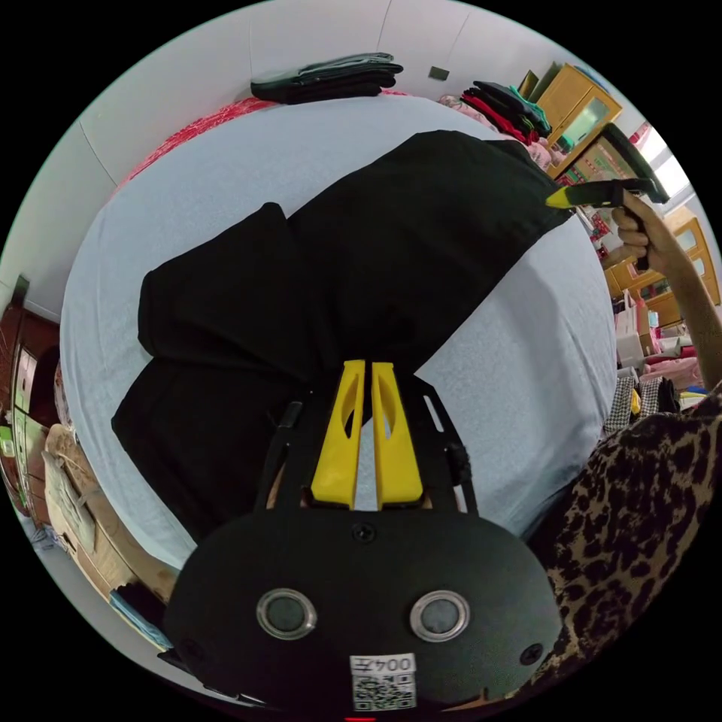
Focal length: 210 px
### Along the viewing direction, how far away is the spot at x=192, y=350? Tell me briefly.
Depth: 0.184 meters.

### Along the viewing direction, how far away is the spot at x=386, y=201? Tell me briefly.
Depth: 0.234 meters.

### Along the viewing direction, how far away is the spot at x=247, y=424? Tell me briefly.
Depth: 0.186 meters.

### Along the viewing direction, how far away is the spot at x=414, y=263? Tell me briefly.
Depth: 0.227 meters.

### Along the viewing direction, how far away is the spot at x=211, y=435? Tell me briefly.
Depth: 0.178 meters.

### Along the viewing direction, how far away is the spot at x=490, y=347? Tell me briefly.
Depth: 0.237 meters.

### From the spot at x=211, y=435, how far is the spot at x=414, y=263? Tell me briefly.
Around 0.294 meters, point to point.

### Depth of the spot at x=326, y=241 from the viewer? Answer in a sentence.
I'd say 0.217 meters.

